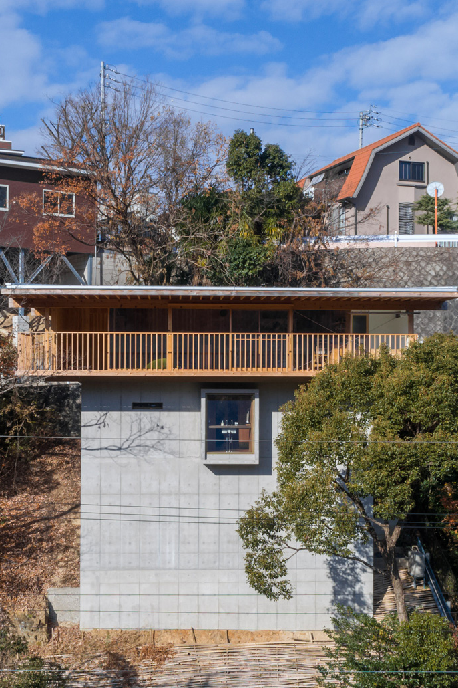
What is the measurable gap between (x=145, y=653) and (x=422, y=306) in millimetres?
11136

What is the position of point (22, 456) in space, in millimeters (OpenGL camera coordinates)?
(-6483, -3542, -20163)

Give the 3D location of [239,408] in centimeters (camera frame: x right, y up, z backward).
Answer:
(26, -164, -1625)

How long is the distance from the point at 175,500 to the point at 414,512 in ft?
24.1

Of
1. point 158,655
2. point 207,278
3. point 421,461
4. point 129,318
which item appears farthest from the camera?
point 207,278

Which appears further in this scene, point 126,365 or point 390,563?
point 126,365

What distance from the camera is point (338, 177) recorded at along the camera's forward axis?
35865 mm

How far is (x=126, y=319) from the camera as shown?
58.2ft

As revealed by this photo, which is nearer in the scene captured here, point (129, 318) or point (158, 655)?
point (158, 655)

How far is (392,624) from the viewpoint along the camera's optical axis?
12875 mm

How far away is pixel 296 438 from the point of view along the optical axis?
13.7m

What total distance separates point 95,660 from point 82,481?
13.7 ft

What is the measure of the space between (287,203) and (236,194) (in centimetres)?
219

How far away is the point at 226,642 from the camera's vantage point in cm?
1561

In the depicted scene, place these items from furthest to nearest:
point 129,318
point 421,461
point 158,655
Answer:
point 129,318 > point 158,655 > point 421,461

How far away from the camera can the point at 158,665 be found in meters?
14.8

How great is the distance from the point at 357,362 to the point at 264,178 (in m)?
14.9

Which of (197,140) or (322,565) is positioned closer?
(322,565)

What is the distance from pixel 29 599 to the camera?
15822 mm

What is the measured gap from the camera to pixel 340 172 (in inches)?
1439

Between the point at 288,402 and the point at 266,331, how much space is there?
473 centimetres

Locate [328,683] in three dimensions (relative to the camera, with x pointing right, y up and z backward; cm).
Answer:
(207, -702, -1312)

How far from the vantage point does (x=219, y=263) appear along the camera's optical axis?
24.1 m
